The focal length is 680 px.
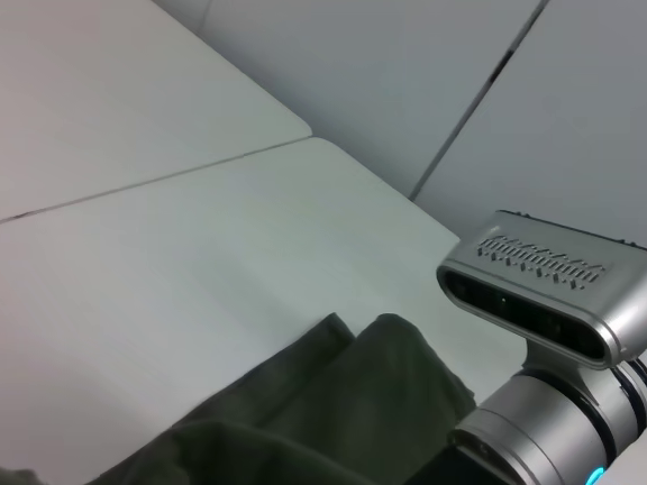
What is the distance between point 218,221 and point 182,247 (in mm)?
63

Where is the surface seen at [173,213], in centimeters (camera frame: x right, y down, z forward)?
(-12.9, -2.5, 58.4)

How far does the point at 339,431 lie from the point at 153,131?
36.8cm

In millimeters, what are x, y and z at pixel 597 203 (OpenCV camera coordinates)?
(315, -45, 802)

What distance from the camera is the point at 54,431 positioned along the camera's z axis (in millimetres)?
372

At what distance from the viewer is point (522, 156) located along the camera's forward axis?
2.698 ft

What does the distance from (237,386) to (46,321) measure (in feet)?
0.424

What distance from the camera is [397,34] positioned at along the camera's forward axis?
84.9cm

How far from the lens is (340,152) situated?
0.870 metres

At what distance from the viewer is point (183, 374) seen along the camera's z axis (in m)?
0.447

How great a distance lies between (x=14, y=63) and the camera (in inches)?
25.90

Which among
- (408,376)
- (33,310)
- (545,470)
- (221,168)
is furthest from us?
(221,168)

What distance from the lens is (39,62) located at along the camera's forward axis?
26.87 inches

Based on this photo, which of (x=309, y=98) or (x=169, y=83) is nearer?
(x=169, y=83)

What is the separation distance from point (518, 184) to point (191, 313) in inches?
19.20

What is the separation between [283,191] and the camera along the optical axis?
715 mm

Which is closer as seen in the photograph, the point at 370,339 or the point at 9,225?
the point at 9,225

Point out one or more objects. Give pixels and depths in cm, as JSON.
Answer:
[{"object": "bunched shirt", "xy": [326, 423], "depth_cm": 47.3}]
